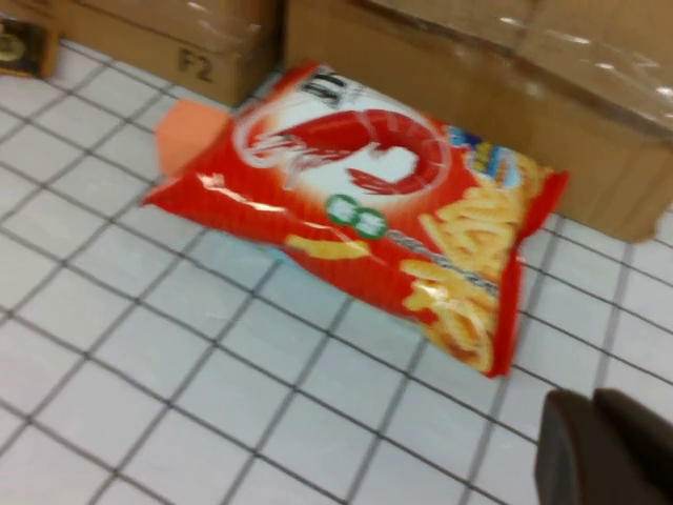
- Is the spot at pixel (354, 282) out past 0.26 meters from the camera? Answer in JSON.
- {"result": true}
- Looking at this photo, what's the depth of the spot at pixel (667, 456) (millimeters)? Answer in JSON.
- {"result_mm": 91}
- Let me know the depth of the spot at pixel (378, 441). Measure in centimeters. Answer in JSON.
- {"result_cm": 32.1}
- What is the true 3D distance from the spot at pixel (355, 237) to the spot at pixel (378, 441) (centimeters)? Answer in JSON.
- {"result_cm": 10.5}
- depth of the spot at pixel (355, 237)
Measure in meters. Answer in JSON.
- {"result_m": 0.336}
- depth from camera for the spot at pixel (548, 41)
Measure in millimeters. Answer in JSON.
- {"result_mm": 353}
